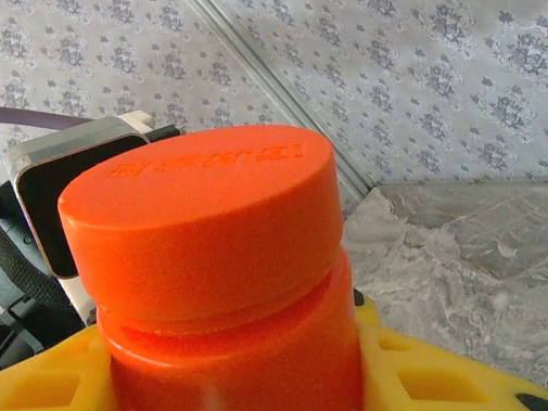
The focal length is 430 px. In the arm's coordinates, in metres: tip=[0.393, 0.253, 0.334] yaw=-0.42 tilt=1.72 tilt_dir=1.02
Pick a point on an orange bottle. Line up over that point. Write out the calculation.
Orange bottle: at (205, 234)
Going straight down, the gripper lands at: (241, 349)
Error right in the image ≈ 0.020 m (as if seen from straight overhead; perspective puts the point's pixel left of the landing spot)
Error up in the image ≈ -0.028 m (as if seen from straight overhead; perspective puts the point's pixel above the landing spot)
Image right, in the arm's axes = (cos(yaw), sin(yaw)) = (cos(-0.42), sin(-0.42)) = (0.913, -0.408)
Image up, in the arm's axes = (-sin(yaw), cos(yaw)) = (0.408, 0.913)
Move = error right × image right + error up × image up = 0.020 × (0.913, -0.408) + (-0.028) × (0.408, 0.913) = (0.007, -0.034) m
Goal = tip + move = (0.393, 0.253) + (0.007, -0.034) = (0.400, 0.219) m
Length of the move = √(0.007² + (-0.034)²) = 0.035 m
Lined up to begin with (within 0.02 m)? 0.035 ≥ 0.02, so no
